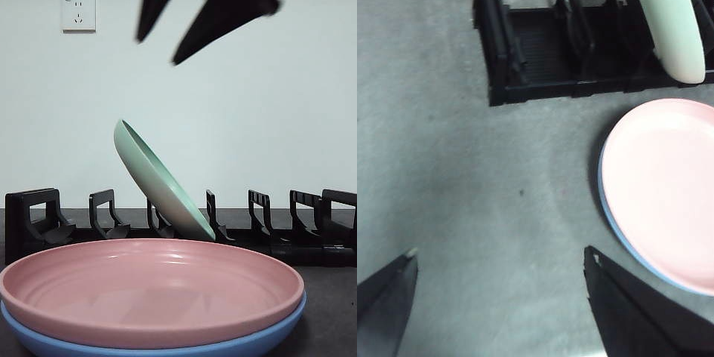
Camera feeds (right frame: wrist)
Figure out whether the rack at pixel (556, 56) lies left or right of the hand.

right

Estimate how much forward motion is left before the fingertips come level with the rack at pixel (556, 56). Measure in inches. Just the number.

12.4

